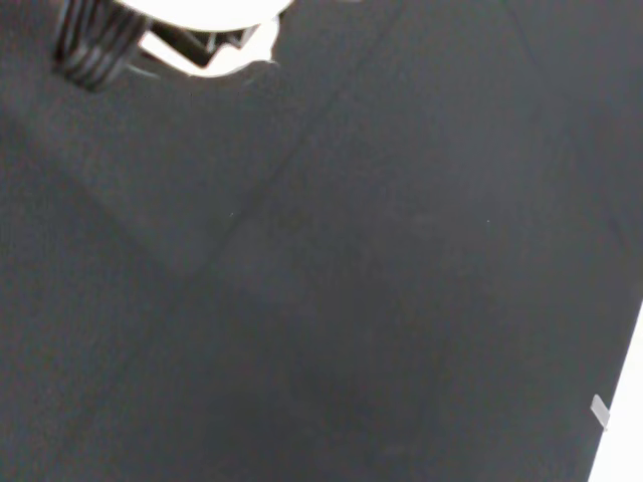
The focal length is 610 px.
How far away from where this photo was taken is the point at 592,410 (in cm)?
66.2

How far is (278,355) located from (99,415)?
4.52 inches

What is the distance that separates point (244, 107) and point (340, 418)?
0.217 meters

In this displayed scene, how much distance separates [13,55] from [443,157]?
328mm

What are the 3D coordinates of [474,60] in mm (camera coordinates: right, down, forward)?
(132, -160, 543)

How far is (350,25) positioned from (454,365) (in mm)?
281

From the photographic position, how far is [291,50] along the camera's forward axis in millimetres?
406

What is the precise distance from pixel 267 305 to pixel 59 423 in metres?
0.134

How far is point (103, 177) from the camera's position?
0.319 metres

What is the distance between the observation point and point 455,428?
50.6cm

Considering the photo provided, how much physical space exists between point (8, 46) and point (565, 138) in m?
0.535

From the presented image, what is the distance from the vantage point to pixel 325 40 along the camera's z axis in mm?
426

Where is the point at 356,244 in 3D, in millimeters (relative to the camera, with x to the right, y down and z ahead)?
(23, 2, 439)

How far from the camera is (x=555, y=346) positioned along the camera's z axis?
2.024ft

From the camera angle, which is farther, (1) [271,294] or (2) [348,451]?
(2) [348,451]

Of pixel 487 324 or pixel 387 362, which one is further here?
pixel 487 324

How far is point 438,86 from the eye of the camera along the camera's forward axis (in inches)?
20.00

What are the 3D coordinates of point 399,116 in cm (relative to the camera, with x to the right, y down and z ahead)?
(5.8, -9.7, 47.5)

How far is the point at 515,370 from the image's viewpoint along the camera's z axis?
570 mm

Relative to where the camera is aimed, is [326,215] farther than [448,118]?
No

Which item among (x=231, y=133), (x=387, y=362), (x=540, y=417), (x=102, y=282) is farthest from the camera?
(x=540, y=417)

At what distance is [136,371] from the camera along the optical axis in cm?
32.7

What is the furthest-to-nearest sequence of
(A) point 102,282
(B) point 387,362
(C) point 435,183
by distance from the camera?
(C) point 435,183
(B) point 387,362
(A) point 102,282
